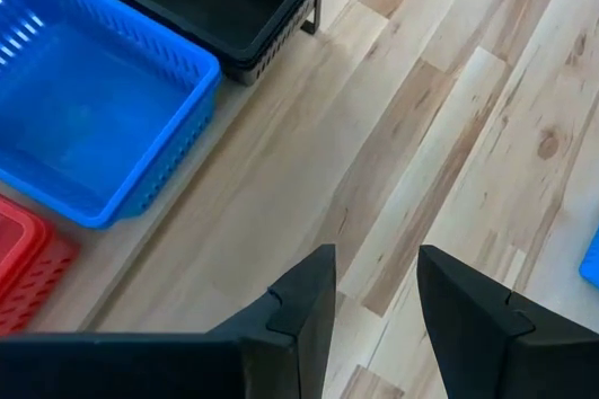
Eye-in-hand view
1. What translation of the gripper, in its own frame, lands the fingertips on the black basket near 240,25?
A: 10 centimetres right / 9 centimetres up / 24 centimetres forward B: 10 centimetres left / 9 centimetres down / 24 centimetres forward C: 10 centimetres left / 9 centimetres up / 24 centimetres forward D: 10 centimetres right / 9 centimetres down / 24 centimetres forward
C
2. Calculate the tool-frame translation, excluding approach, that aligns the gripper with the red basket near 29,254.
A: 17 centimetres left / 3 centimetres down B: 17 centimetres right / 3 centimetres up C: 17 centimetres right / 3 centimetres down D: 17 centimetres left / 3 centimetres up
A
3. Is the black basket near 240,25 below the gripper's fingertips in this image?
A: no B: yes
A
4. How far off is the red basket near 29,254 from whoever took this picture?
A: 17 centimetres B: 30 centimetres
A
